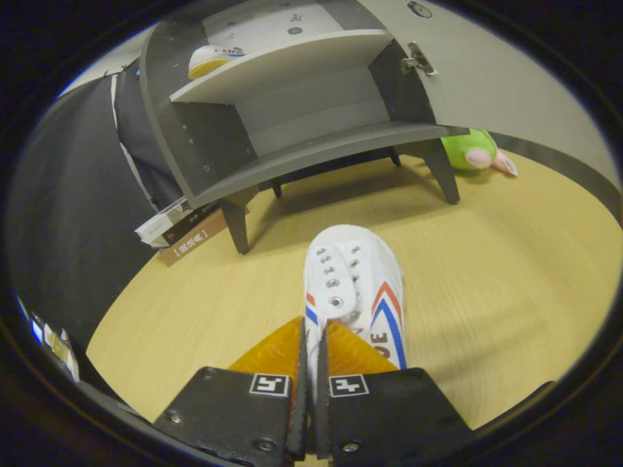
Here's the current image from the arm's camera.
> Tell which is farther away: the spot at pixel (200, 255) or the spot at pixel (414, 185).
The spot at pixel (200, 255).
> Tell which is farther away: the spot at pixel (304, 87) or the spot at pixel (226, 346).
The spot at pixel (304, 87).
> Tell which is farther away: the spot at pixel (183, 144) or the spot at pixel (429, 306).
The spot at pixel (183, 144).
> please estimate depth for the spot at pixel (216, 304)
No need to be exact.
10 inches.
